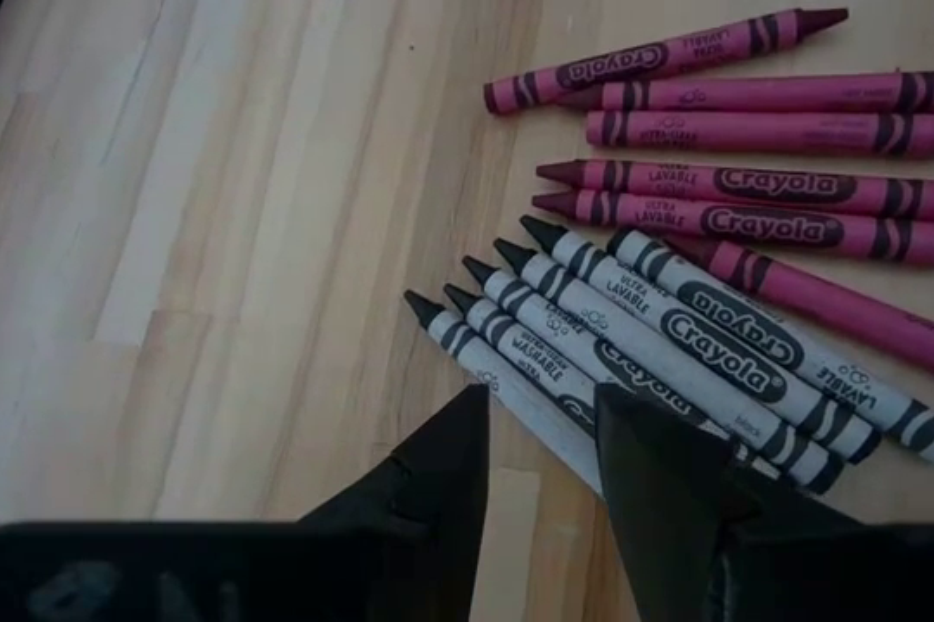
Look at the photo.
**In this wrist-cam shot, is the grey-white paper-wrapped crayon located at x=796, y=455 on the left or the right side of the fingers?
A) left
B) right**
B

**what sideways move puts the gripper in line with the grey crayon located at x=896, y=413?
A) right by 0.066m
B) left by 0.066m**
A

